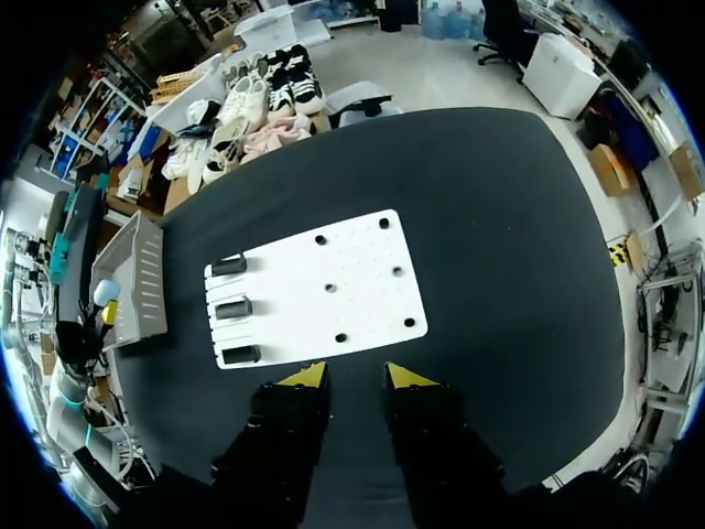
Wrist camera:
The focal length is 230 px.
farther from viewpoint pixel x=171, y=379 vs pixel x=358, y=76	pixel x=358, y=76
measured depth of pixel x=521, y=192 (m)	0.267
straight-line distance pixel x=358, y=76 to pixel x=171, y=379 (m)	2.043
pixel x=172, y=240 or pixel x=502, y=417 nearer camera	pixel x=502, y=417
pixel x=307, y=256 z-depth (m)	0.288
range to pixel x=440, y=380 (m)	0.252
